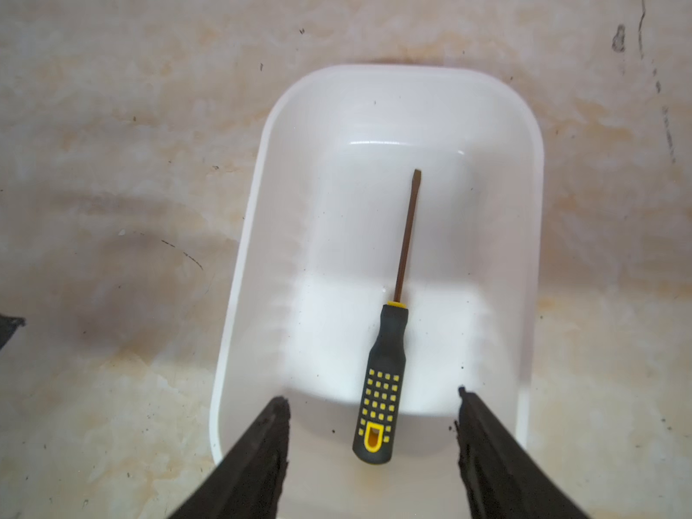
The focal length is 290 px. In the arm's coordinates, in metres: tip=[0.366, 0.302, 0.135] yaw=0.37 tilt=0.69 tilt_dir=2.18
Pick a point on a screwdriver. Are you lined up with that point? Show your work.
Screwdriver: pixel (375, 431)
Going straight down, the gripper lands at: (395, 369)
Error right in the image ≈ -0.013 m
Error up in the image ≈ -0.034 m
Image right, in the arm's axes = (cos(yaw), sin(yaw)) = (cos(0.37), sin(0.37)) = (0.932, 0.362)
Image up, in the arm's axes = (-sin(yaw), cos(yaw)) = (-0.362, 0.932)
Move = error right × image right + error up × image up = -0.013 × (0.932, 0.362) + (-0.034) × (-0.362, 0.932) = (0.000, -0.036) m
Target = tip + move = (0.366, 0.302) + (0.000, -0.036) = (0.366, 0.266) m
Length of the move = √(0.000² + (-0.036)²) = 0.036 m
Lined up (within 0.02 m)? 0.036 ≥ 0.02, so no
